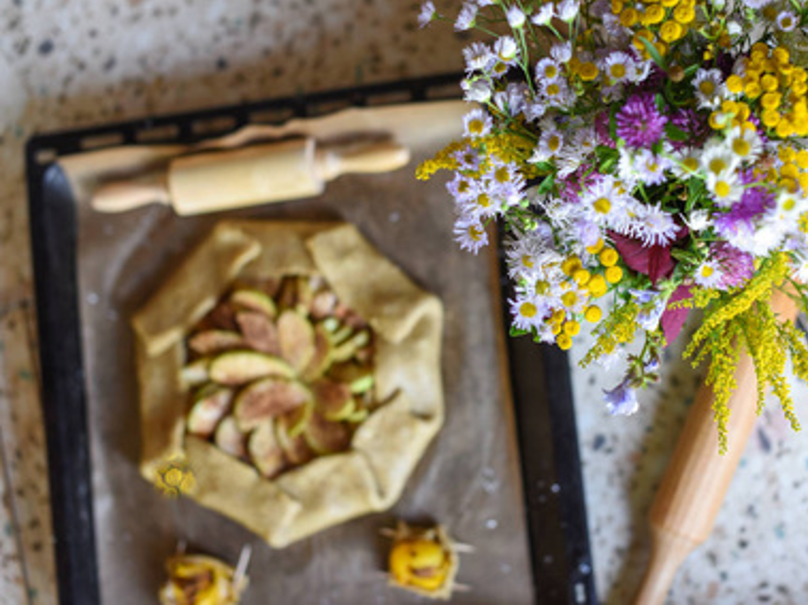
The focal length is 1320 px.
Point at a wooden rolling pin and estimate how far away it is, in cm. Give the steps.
Position in the image: (248, 175)
Endpoints: (92, 201), (408, 152)
Apparent size = sqrt((408 - 92)^2 + (201 - 152)^2) = 320 px
Real size ≈ 24.0 cm
Depth = focal length * real size / apparent size = 1320 * 24.0 / 320 = 99.0 cm
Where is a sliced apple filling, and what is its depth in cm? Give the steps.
Position in the image: (280, 373)
Endpoints: (207, 439), (350, 309)
Apparent size = sqrt((350 - 207)^2 + (439 - 309)^2) = 193 px
Real size ≈ 14.8 cm
Depth = focal length * real size / apparent size = 1320 * 14.8 / 193 = 101.2 cm
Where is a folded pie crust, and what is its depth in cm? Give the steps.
Position in the image: (393, 375)
Endpoints: (227, 222), (354, 516)
Apparent size = sqrt((354 - 227)^2 + (516 - 222)^2) = 320 px
Real size ≈ 24.5 cm
Depth = focal length * real size / apparent size = 1320 * 24.5 / 320 = 101.1 cm
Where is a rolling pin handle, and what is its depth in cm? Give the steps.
Position in the image: (128, 194)
Endpoints: (90, 201), (165, 190)
Apparent size = sqrt((165 - 90)^2 + (201 - 190)^2) = 76 px
Real size ≈ 5.8 cm
Depth = focal length * real size / apparent size = 1320 * 5.8 / 76 = 100.7 cm
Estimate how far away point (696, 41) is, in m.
0.724
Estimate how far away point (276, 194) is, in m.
1.008
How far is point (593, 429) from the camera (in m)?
1.003
